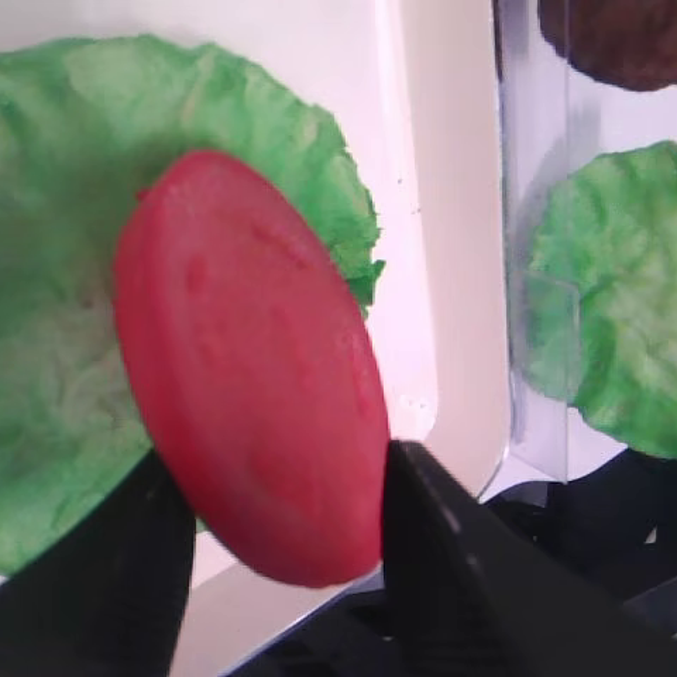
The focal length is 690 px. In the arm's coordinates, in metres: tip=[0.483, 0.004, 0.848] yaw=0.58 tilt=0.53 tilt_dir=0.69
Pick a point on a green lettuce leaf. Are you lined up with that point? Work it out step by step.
Green lettuce leaf: at (638, 232)
Going straight down, the gripper lands at: (292, 467)
Offset right in the picture ~ 0.149 m
Offset up in the picture ~ 0.019 m
Picture right, in the arm's axes = (cos(yaw), sin(yaw)) = (cos(0.58), sin(0.58)) = (0.836, 0.548)
Picture up, in the arm's axes = (-sin(yaw), cos(yaw)) = (-0.548, 0.836)
Move = offset right * picture right + offset up * picture up = 0.149 * (0.836, 0.548) + 0.019 * (-0.548, 0.836) = (0.114, 0.098) m
Target = tip + move = (0.483, 0.004) + (0.114, 0.098) = (0.597, 0.102) m
Distance to move = sqrt(0.114**2 + 0.098**2) = 0.150 m
Lined up (within 0.02 m)? 0.150 >= 0.02, so no
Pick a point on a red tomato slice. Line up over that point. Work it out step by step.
Red tomato slice: at (248, 351)
Going straight down, the gripper lands at: (292, 467)
Offset right in the picture ~ -0.009 m
Offset up in the picture ~ 0.025 m
Picture right, in the arm's axes = (cos(yaw), sin(yaw)) = (cos(0.58), sin(0.58)) = (0.836, 0.548)
Picture up, in the arm's axes = (-sin(yaw), cos(yaw)) = (-0.548, 0.836)
Move = offset right * picture right + offset up * picture up = -0.009 * (0.836, 0.548) + 0.025 * (-0.548, 0.836) = (-0.021, 0.016) m
Target = tip + move = (0.483, 0.004) + (-0.021, 0.016) = (0.462, 0.020) m
Distance to move = sqrt((-0.021)**2 + 0.016**2) = 0.026 m
Lined up to begin with (within 0.02 m)? 0.026 >= 0.02, so no
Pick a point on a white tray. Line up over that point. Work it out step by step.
White tray: at (402, 69)
Going straight down, the gripper lands at: (292, 467)
Offset right in the picture ~ 0.072 m
Offset up in the picture ~ 0.068 m
Picture right, in the arm's axes = (cos(yaw), sin(yaw)) = (cos(0.58), sin(0.58)) = (0.836, 0.548)
Picture up, in the arm's axes = (-sin(yaw), cos(yaw)) = (-0.548, 0.836)
Move = offset right * picture right + offset up * picture up = 0.072 * (0.836, 0.548) + 0.068 * (-0.548, 0.836) = (0.023, 0.096) m
Target = tip + move = (0.483, 0.004) + (0.023, 0.096) = (0.506, 0.100) m
Distance to move = sqrt(0.023**2 + 0.096**2) = 0.099 m
Lined up to begin with (within 0.02 m)? 0.099 >= 0.02, so no
